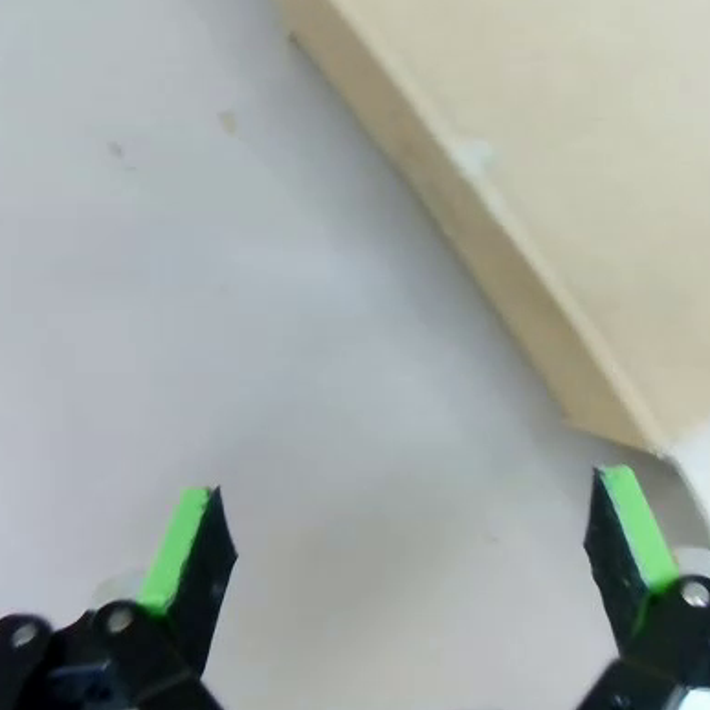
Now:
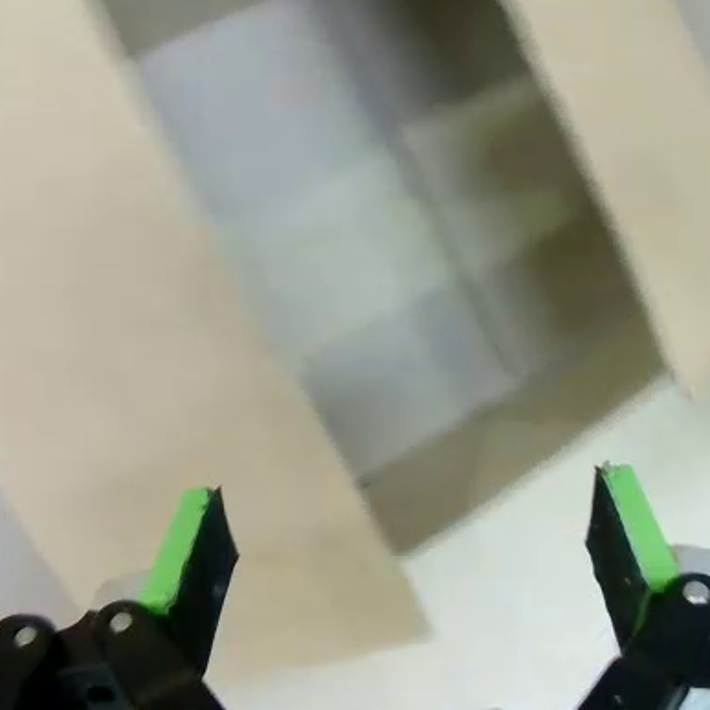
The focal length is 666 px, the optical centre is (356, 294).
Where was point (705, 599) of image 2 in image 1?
on the gripper
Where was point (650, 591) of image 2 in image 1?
on the gripper
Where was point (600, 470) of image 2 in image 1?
on the gripper
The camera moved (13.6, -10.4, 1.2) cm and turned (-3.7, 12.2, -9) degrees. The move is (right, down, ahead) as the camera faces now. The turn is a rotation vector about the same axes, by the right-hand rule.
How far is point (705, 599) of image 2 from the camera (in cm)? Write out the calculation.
In image 1: it moves with the camera, so can't triangulate
Estimated depth ≈ 8.7 cm
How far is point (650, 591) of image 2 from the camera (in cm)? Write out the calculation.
In image 1: it moves with the camera, so can't triangulate
Estimated depth ≈ 9.3 cm
